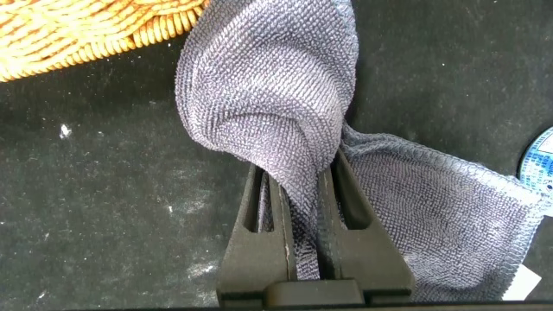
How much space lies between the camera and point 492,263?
0.373 feet

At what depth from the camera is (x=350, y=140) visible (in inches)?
4.69

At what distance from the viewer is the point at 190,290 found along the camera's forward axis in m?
0.140

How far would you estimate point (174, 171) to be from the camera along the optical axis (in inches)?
4.99

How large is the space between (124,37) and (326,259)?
10.4 centimetres

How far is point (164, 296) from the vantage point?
0.460 feet

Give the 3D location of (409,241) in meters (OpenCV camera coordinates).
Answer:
(0.058, 0.037, 0.117)

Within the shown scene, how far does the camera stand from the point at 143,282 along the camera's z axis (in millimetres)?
138

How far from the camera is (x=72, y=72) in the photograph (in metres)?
0.115

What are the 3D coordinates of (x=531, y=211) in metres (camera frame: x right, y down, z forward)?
(0.106, 0.023, 0.112)

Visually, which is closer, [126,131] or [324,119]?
[324,119]

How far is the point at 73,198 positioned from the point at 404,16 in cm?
16.7

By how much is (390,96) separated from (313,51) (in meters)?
0.058

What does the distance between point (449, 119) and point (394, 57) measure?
0.131 feet

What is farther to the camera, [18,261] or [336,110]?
[18,261]

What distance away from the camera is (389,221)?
4.63 inches

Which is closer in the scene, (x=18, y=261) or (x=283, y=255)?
(x=283, y=255)
